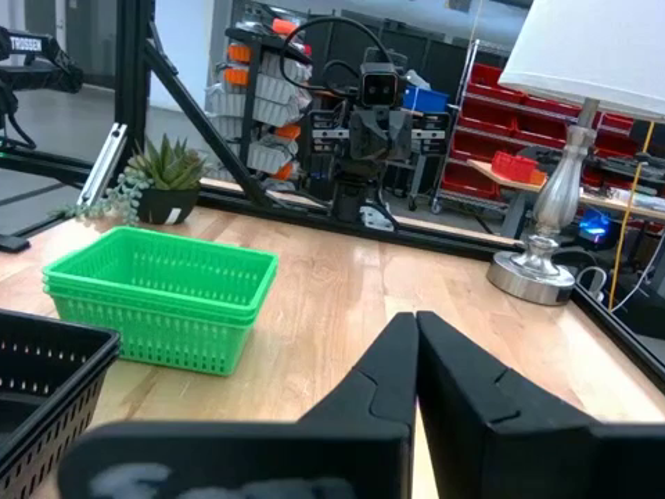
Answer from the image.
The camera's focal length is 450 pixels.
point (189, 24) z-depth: 165.1 inches
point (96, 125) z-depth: 147.2 inches
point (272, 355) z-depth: 15.5 inches
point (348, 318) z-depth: 18.9 inches
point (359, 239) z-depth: 29.0 inches
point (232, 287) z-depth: 16.7 inches
